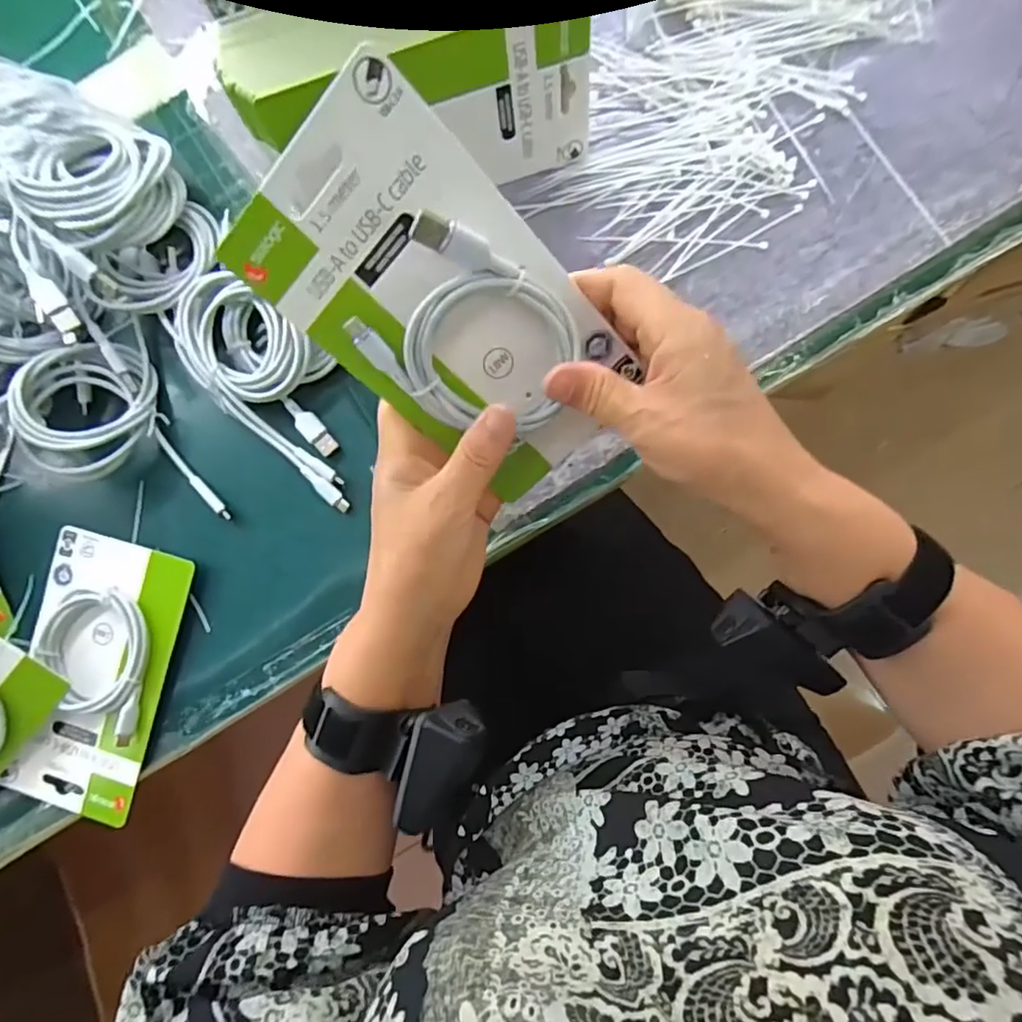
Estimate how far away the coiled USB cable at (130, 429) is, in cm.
37.1
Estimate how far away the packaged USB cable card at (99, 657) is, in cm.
38.9
